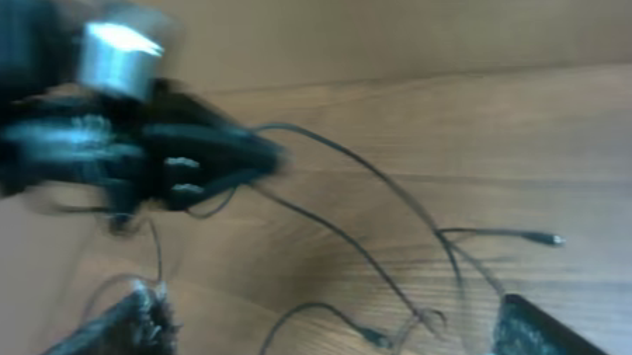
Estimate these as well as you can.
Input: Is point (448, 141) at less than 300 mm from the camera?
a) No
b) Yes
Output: a
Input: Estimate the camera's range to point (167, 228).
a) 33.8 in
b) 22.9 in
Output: a
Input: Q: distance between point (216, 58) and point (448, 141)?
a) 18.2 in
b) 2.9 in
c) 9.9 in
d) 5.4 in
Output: a
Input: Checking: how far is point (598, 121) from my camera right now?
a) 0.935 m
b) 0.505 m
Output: b
